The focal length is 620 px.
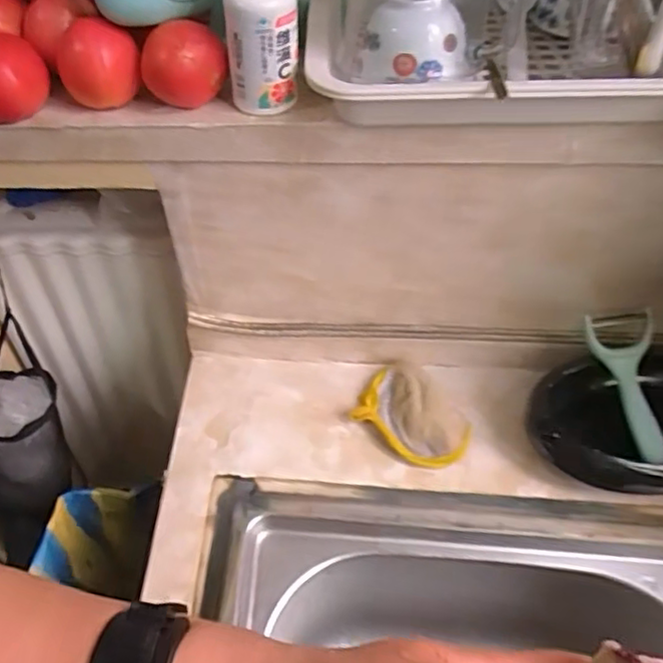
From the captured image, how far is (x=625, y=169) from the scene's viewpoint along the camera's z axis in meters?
0.469

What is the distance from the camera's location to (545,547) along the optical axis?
20.64 inches

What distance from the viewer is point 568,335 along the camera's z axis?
600 mm

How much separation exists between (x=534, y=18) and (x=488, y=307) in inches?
9.57

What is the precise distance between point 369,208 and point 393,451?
21.7cm

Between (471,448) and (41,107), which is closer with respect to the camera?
(41,107)

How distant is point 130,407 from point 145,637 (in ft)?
1.975

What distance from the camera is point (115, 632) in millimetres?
266

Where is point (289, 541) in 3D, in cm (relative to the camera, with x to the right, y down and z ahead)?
(-3.9, 17.3, 53.0)

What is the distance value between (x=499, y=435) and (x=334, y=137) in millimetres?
308

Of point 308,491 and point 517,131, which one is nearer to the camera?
point 517,131

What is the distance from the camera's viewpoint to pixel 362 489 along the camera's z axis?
0.550 metres

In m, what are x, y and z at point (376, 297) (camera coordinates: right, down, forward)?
(0.038, -0.033, 0.586)

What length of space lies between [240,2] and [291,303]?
11.18 inches

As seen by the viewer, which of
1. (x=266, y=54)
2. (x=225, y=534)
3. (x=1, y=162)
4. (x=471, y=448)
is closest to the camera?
(x=266, y=54)

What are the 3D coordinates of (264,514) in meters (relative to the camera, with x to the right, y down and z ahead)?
(-0.059, 0.150, 0.525)

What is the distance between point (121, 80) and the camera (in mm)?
425

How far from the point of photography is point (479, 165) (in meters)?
0.469

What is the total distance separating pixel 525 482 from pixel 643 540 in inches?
3.51

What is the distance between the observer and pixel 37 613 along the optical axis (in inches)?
10.88

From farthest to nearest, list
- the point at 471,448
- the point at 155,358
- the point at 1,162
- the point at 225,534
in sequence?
the point at 155,358
the point at 471,448
the point at 225,534
the point at 1,162

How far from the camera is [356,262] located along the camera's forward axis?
21.82 inches

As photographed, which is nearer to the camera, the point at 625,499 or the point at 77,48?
the point at 77,48
